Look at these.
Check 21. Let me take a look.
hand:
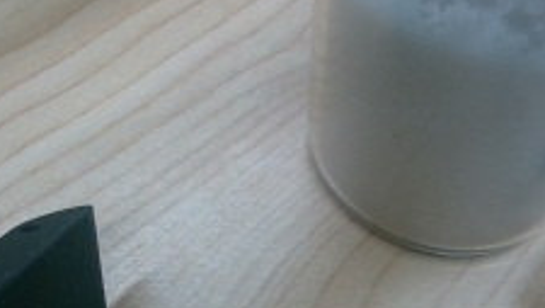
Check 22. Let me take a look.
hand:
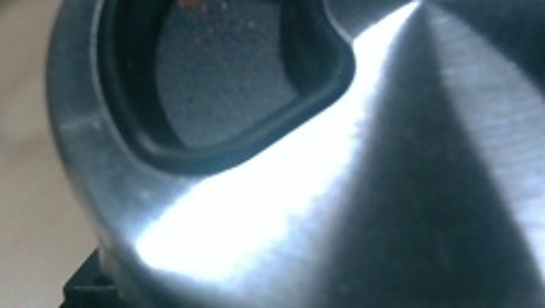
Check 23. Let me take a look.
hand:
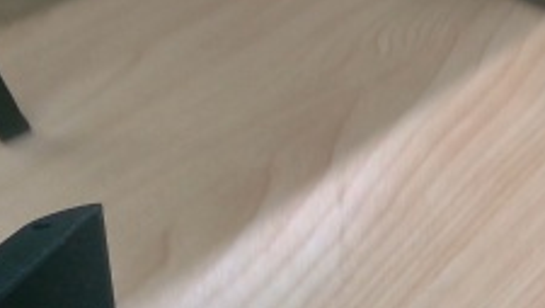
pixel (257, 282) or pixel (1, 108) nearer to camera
pixel (257, 282)
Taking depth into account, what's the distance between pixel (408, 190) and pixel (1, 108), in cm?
18
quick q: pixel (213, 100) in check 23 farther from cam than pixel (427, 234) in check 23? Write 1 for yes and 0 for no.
1
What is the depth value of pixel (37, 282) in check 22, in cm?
20
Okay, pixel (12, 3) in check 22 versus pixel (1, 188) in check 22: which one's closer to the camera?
pixel (1, 188) in check 22
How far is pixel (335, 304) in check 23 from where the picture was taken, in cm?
19
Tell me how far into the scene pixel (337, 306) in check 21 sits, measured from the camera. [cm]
11
